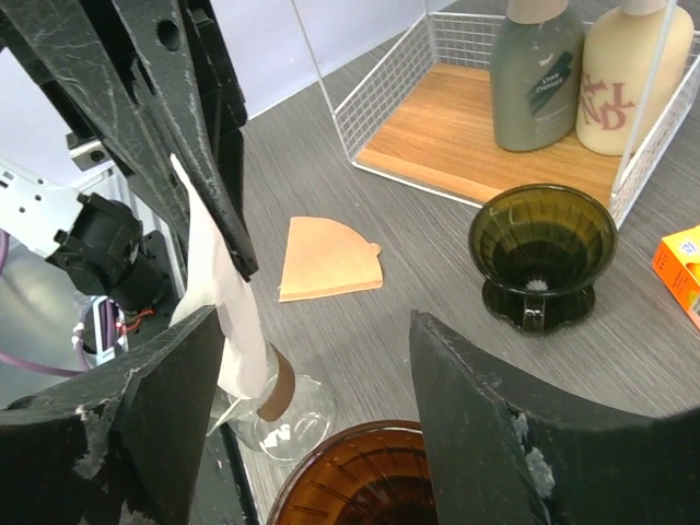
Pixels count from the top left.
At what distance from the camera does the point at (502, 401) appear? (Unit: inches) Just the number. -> 3.0
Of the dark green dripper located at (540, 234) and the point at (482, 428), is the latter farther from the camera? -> no
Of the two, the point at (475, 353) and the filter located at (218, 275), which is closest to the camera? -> point at (475, 353)
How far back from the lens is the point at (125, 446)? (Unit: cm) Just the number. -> 7.4
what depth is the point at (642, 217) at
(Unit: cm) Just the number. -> 44.6
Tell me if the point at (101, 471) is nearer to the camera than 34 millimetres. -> no
